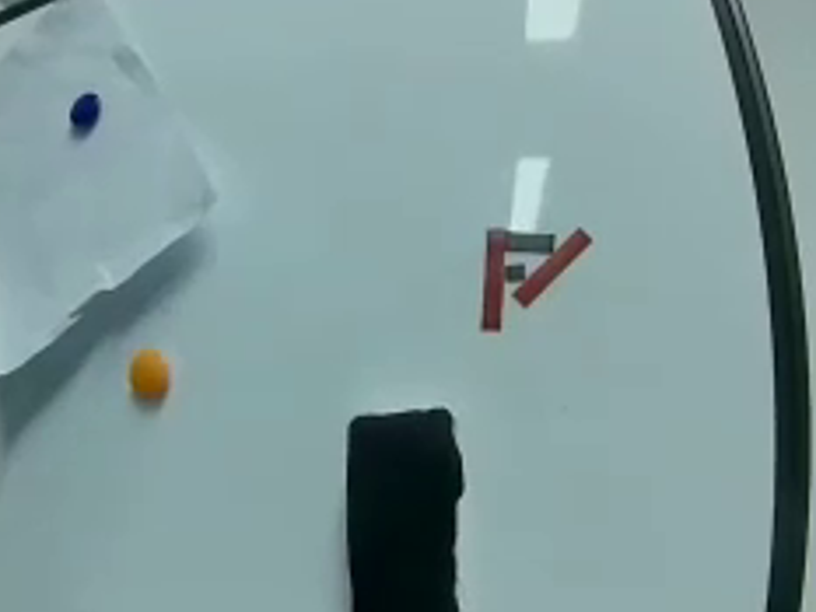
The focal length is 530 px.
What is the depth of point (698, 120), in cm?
25.5
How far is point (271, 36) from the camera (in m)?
0.340
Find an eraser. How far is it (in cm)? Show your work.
Pixel: (408, 515)
Opposite edges: (348, 524), (457, 524)
Apparent size = 457 − 348 = 109 px
True size ≈ 5.4 cm
Distance from the camera = focal length × true size / apparent size = 530 × 5.4 / 109 = 26.3 cm
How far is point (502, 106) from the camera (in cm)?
28.9
